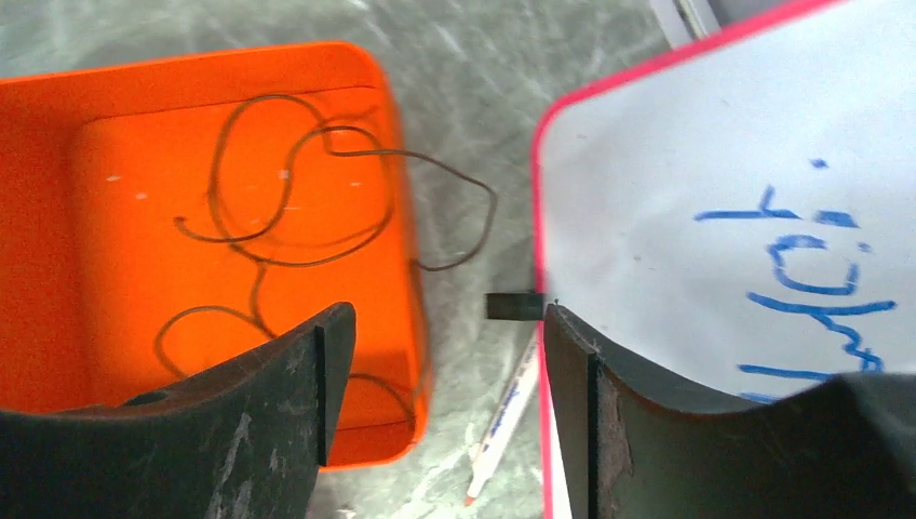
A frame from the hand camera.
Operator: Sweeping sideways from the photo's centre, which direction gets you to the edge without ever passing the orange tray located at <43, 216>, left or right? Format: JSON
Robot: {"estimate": "right"}
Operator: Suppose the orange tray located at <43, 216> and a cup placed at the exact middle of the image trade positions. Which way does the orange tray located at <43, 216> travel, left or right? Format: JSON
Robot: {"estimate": "right"}
